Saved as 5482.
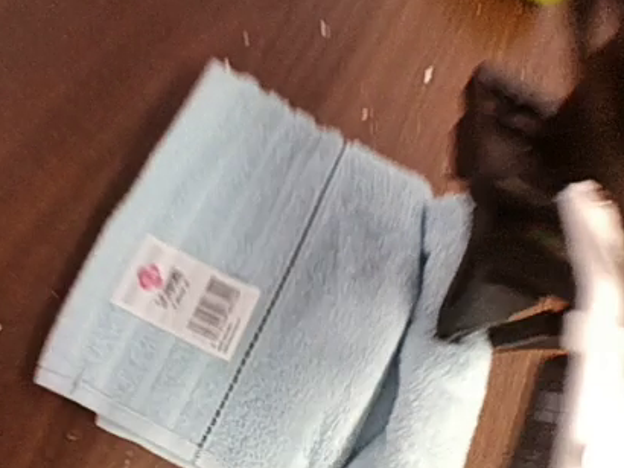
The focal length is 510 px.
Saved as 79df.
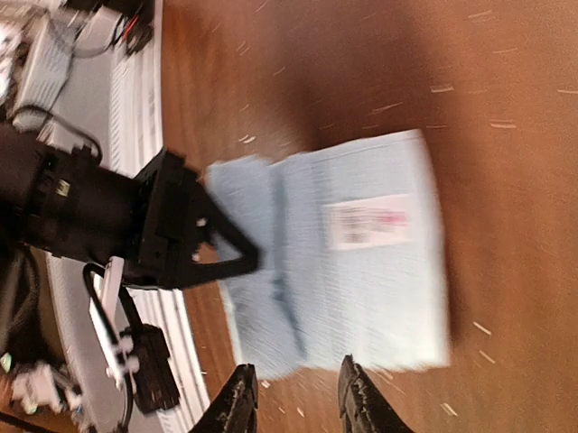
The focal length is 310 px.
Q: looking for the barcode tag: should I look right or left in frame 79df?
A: Right.
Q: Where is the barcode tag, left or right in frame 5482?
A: Left.
